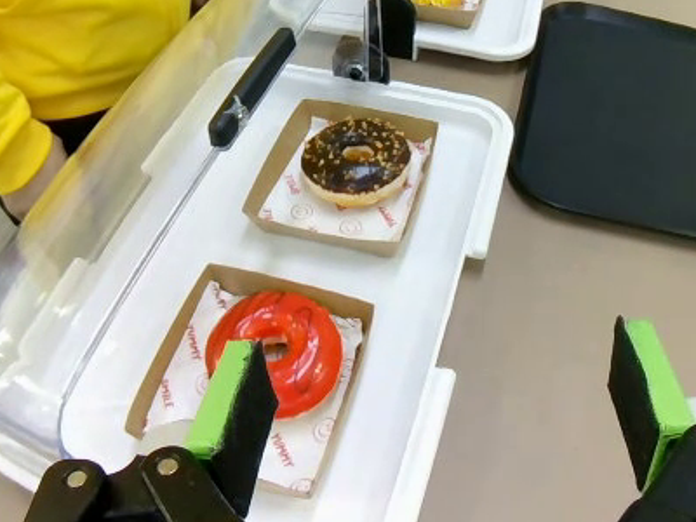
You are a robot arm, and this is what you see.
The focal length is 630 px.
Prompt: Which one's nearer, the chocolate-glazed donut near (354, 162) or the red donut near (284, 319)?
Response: the red donut

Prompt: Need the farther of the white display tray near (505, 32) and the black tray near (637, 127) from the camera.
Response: The white display tray is further away.

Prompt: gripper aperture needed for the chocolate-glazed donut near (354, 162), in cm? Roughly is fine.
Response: 9cm wide.

